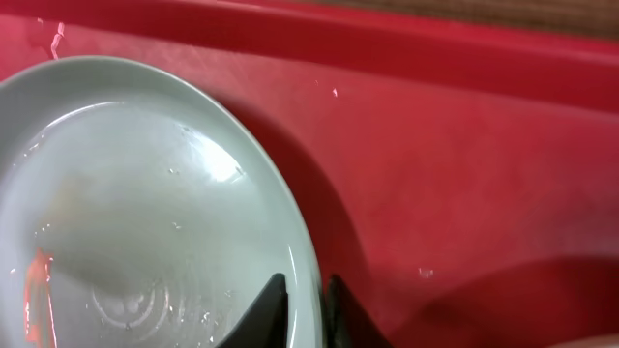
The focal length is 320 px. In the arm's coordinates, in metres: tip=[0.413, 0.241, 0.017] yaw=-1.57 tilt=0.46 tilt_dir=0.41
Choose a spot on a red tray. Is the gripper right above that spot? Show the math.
Red tray: at (432, 125)
Going straight down, the gripper lands at: (315, 271)
Gap right in the image ≈ 0.039 m
Gap up in the image ≈ 0.052 m
Image right, in the arm's axes = (cos(yaw), sin(yaw)) = (cos(-1.57), sin(-1.57)) = (0.001, -1.000)
Image up, in the arm's axes = (-sin(yaw), cos(yaw)) = (1.000, 0.001)
Move = gap right × image right + gap up × image up = 0.039 × (0.001, -1.000) + 0.052 × (1.000, 0.001) = (0.052, -0.039) m
New position = tip + move = (0.413, 0.241) + (0.052, -0.039) = (0.465, 0.202) m
Distance to move = √(0.052² + (-0.039)²) = 0.065 m
Lined up (within 0.02 m)? 0.065 ≥ 0.02, so no
